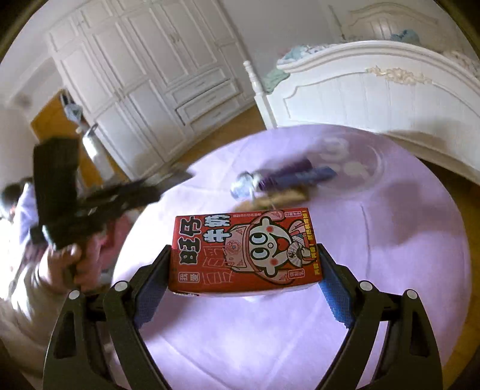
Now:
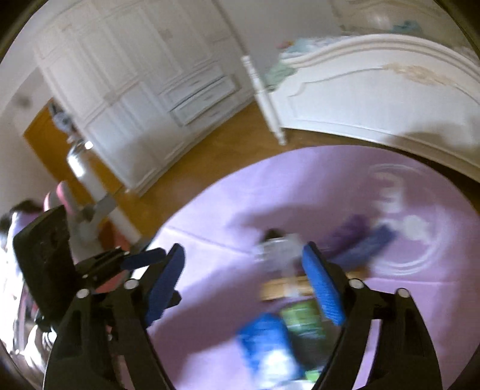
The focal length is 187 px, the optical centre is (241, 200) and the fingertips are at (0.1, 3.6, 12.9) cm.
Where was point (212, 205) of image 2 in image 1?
[206, 166]
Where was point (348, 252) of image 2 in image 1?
[293, 176]
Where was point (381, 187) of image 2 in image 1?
[329, 145]
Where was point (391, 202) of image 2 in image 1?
[336, 153]
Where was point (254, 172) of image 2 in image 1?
[239, 144]
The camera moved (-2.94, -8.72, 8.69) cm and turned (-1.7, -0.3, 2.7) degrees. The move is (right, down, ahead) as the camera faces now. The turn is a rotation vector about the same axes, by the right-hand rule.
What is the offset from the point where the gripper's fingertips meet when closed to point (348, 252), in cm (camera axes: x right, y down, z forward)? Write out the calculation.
Match in image 1: (293, 176)
Lens distortion: too large to triangulate
Depth ≈ 15.2 cm
Right of the camera ≈ 10.3 cm
Down from the camera ≈ 5.0 cm
Offset = (right, down, depth) − fingertips = (10.3, 5.0, 15.2) − (0.1, 3.6, 12.9) = (10.2, 1.4, 2.3) cm
Would closing now pinch that exact spot? no
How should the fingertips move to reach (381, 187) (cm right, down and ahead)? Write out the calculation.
Match in image 1: (329, 145)
Lens distortion: too large to triangulate
Depth ≈ 18.2 cm
Right of the camera ≈ 17.4 cm
Down from the camera ≈ -1.6 cm
Offset = (right, down, depth) − fingertips = (17.4, -1.6, 18.2) − (0.1, 3.6, 12.9) = (17.3, -5.2, 5.3) cm
Would closing now pinch that exact spot? no
